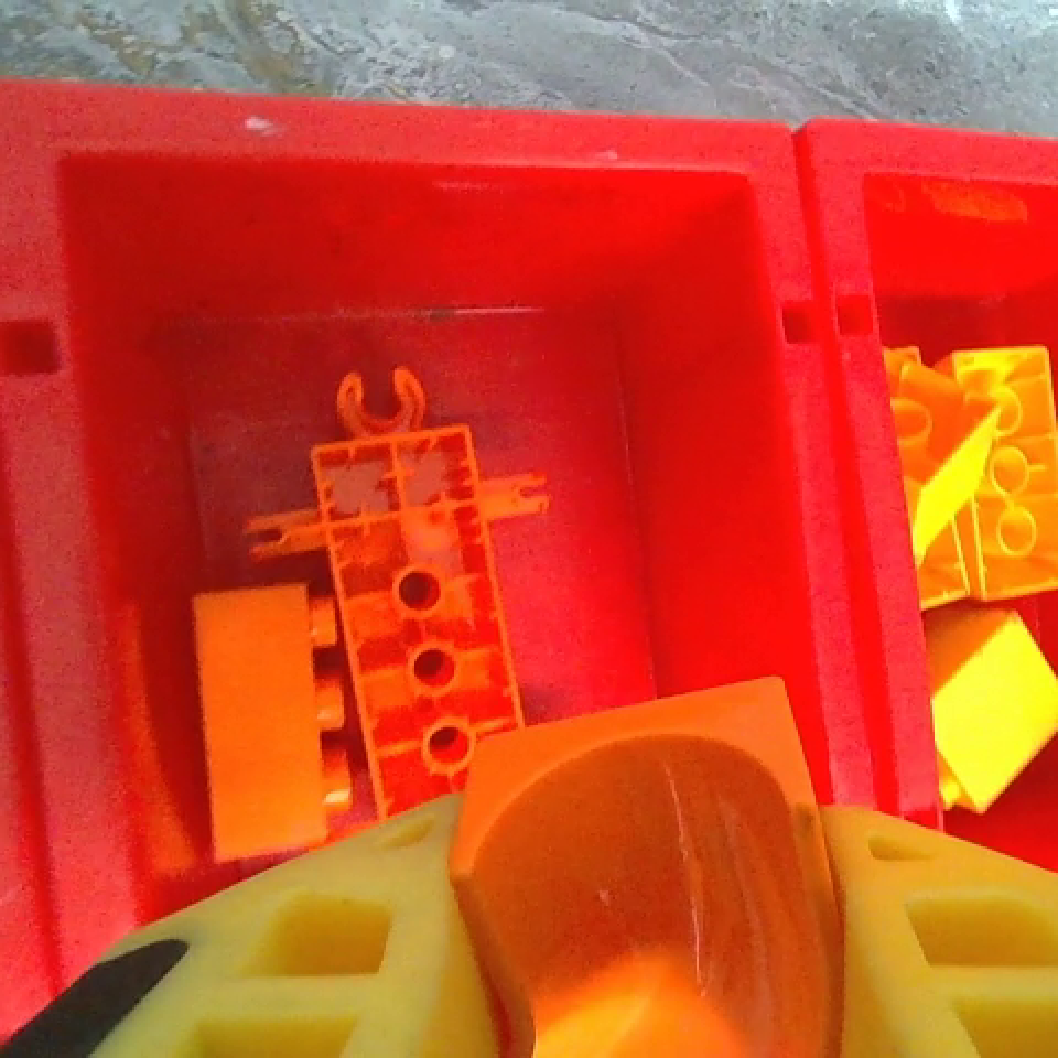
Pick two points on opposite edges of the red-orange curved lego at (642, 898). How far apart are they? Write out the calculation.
Real span: about 3.0 cm
Endpoints: (471, 933), (827, 862)
Span in the image = sqrt((827 - 471)^2 + (933 - 862)^2) = 363 px
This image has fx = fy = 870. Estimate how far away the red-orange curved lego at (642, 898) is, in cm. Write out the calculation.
Distance from the camera = focal length * real span / span in the image = 870 * 3.0 / 363 = 7.2 cm
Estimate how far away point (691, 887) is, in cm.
7.5
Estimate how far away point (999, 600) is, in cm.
24.3
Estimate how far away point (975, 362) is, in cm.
22.1
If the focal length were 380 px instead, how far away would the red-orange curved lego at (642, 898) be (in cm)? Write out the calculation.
Distance from the camera = focal length * real span / span in the image = 380 * 3.0 / 363 = 3.1 cm
